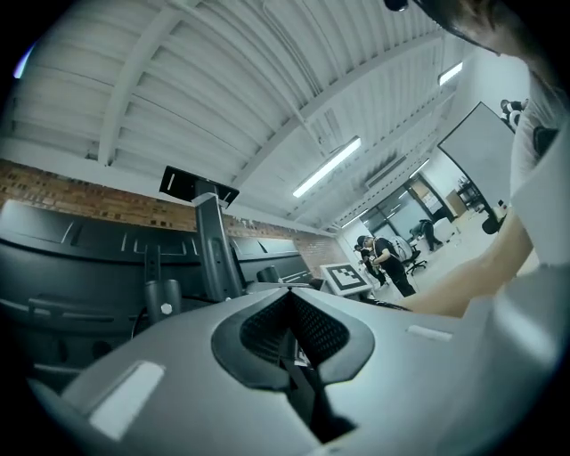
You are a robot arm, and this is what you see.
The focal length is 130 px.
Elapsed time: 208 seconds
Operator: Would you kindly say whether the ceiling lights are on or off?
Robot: The ceiling lights are on.
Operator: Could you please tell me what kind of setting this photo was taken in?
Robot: An indoor office or workshop space
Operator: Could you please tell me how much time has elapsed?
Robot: The elapsed time is 208 seconds.
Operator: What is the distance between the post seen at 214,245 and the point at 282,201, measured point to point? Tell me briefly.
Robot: Somewhere around 2.31 m.
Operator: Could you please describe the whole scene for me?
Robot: This is a wide fisheye view of a large indoor room with a white ribbed ceiling, long lights and a brick wall. Dark gripper jaws are in the foreground, with the backs of black monitors on the left and a black-and-white patterned marker beyond. On the right, someone's arm is close to the camera, and other people are further back in the room.
